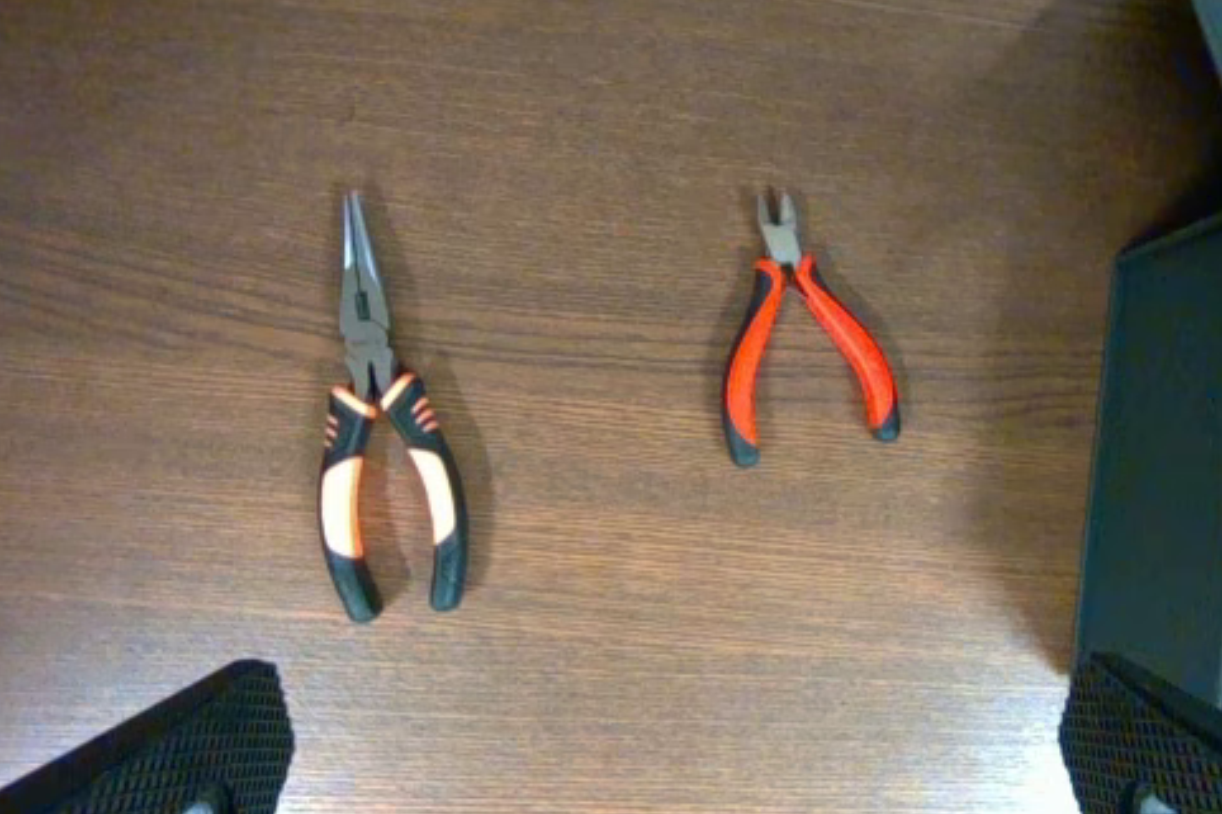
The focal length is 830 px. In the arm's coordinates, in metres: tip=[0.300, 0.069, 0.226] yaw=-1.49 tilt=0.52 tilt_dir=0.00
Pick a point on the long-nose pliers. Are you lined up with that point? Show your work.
Long-nose pliers: at (389, 391)
Going straight down, the gripper lands at: (651, 531)
Offset right in the picture ≈ -0.101 m
Offset up in the picture ≈ 0.052 m
Picture right, in the arm's axes = (cos(yaw), sin(yaw)) = (cos(-1.49), sin(-1.49)) = (0.081, -0.997)
Picture up, in the arm's axes = (-sin(yaw), cos(yaw)) = (0.997, 0.081)
Move = offset right × picture right + offset up × picture up = -0.101 × (0.081, -0.997) + 0.052 × (0.997, 0.081) = (0.044, 0.105) m
Goal = tip + move = (0.300, 0.069) + (0.044, 0.105) = (0.344, 0.174) m
Length of the move = √(0.044² + 0.105²) = 0.114 m
Lined up (within 0.02 m)? 0.114 ≥ 0.02, so no
